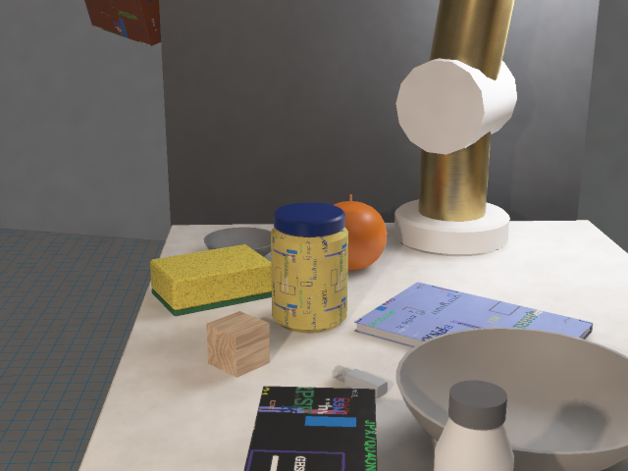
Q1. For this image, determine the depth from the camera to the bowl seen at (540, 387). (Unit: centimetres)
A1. 67.7

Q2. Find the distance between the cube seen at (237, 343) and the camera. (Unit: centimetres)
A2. 71.4

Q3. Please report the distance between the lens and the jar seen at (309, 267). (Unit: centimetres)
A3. 78.1

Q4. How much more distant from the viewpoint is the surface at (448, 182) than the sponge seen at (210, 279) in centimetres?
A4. 16.4

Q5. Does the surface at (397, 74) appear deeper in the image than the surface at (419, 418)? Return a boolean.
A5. true

